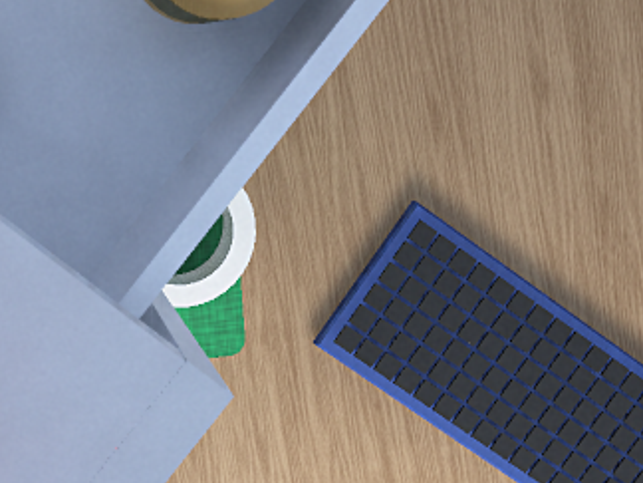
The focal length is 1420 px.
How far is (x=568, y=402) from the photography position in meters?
1.11

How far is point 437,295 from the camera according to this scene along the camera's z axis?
3.542ft

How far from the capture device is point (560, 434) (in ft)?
3.66

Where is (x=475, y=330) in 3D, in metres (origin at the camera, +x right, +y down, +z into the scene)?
(0.115, 0.068, 1.090)

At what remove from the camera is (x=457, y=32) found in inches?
42.31

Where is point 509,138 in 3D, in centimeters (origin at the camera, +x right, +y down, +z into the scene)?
(13.9, -7.6, 109.4)

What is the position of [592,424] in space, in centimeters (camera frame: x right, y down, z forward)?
(20.9, 14.2, 112.2)

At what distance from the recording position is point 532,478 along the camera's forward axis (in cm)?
111.5

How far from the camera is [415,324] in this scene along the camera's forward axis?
107.9 centimetres

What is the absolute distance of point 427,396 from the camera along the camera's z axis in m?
1.09

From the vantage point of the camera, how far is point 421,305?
1078 mm

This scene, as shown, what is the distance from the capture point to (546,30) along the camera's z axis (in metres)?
1.09
